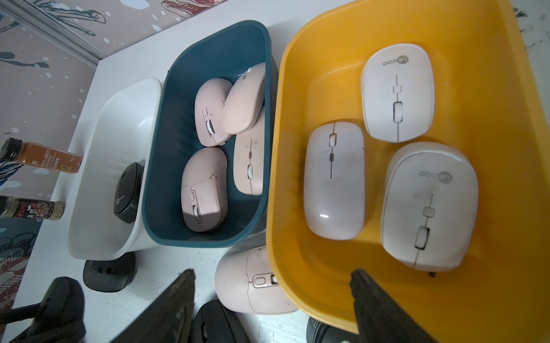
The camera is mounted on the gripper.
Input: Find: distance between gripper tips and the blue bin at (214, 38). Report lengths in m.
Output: 0.277 m
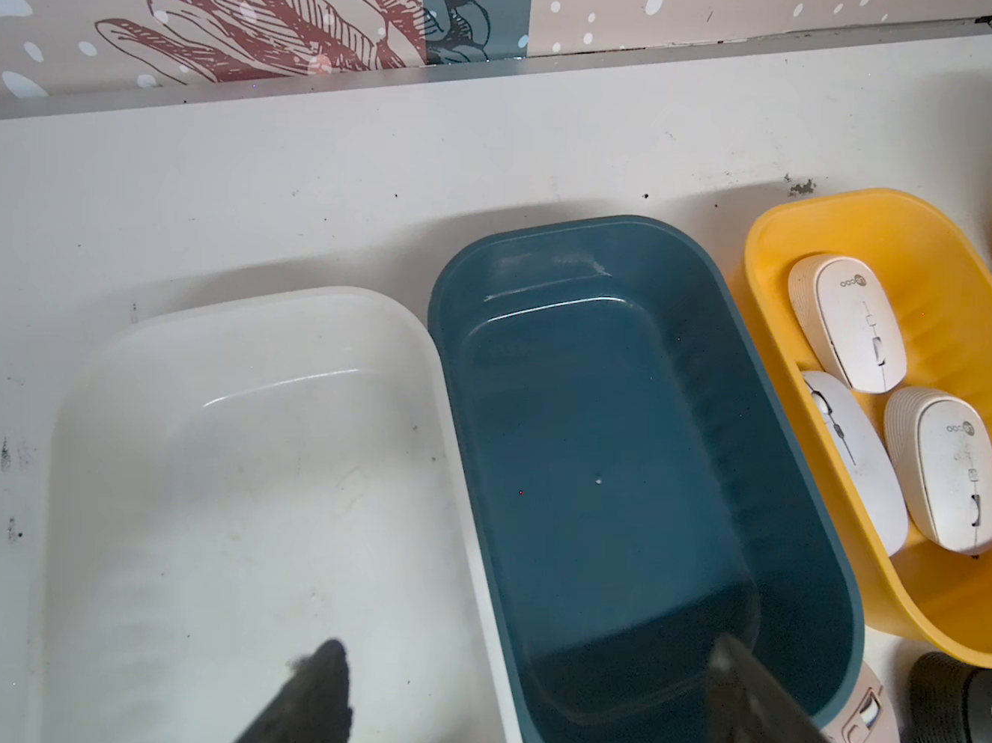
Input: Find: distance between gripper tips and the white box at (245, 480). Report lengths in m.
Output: 0.225 m
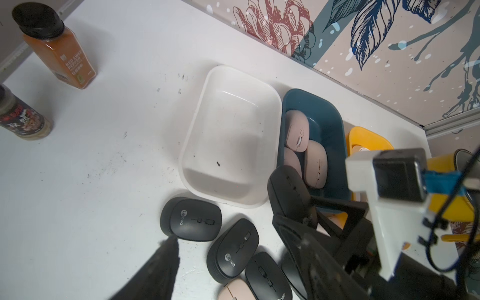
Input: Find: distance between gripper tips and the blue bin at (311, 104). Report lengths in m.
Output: 0.397 m
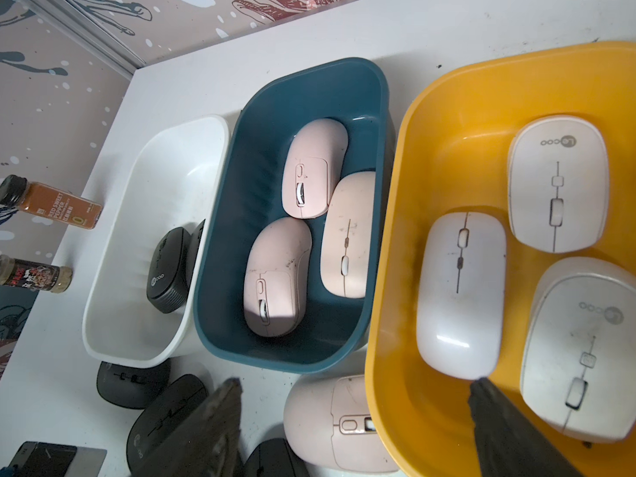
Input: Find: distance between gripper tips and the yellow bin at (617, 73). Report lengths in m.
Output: 0.228 m
